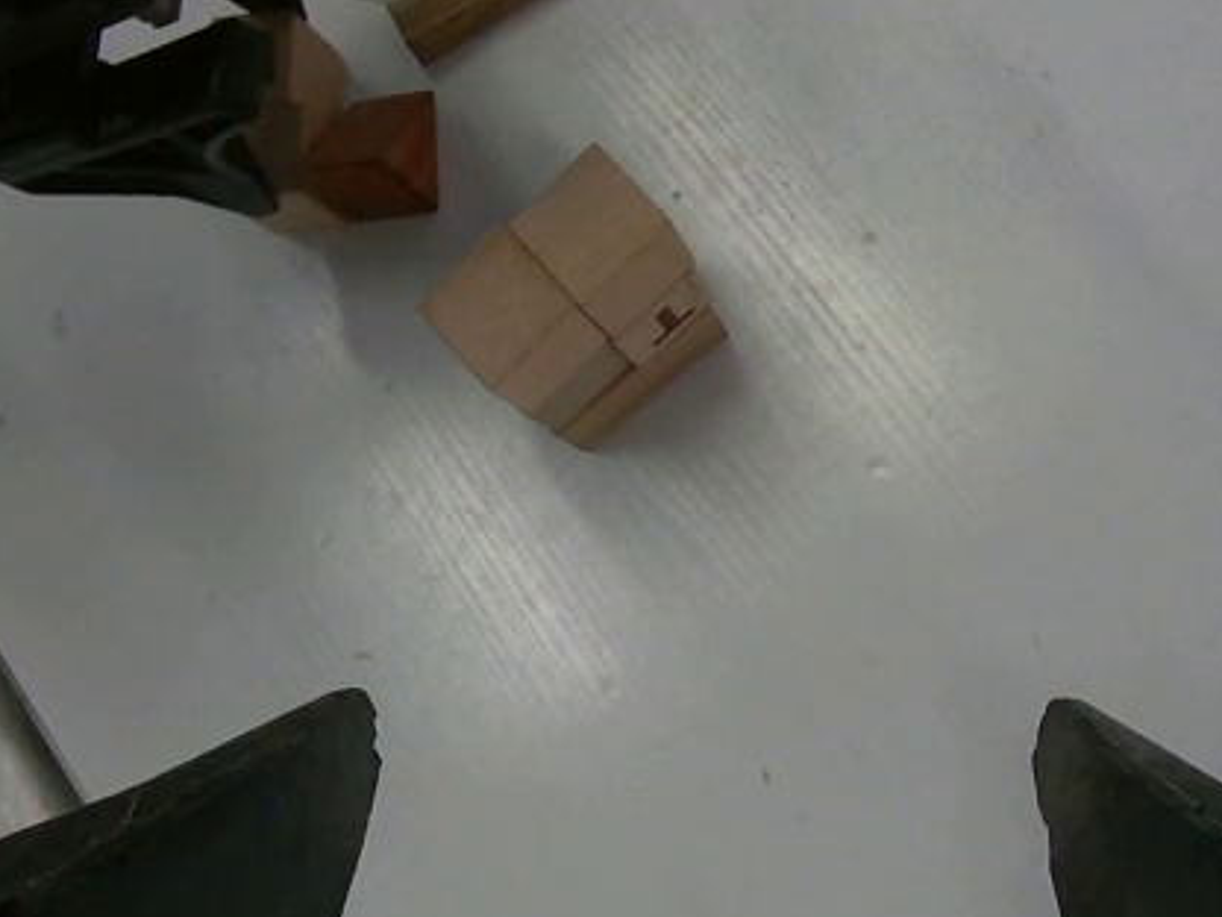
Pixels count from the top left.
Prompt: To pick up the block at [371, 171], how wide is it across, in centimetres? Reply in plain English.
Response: A gripper closing on the block at [371, 171] needs an opening of about 4.0 centimetres.

